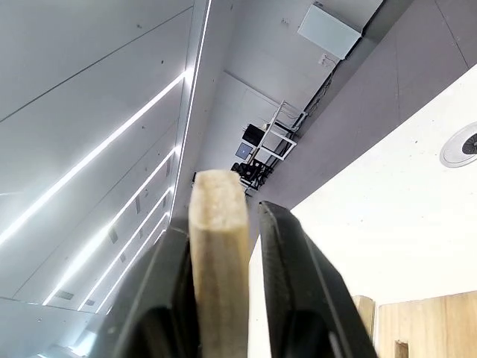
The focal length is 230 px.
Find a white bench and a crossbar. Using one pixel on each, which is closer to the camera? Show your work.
White bench: pixel (387, 224), depth ≈ 29.3 cm
Crossbar: pixel (218, 269), depth ≈ 6.2 cm
Depths: 6.2 < 29.3
Closer: crossbar
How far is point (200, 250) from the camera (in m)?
0.061
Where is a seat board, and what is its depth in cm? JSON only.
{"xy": [432, 324], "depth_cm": 16.3}
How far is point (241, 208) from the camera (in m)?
0.067
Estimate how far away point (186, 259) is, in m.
0.063
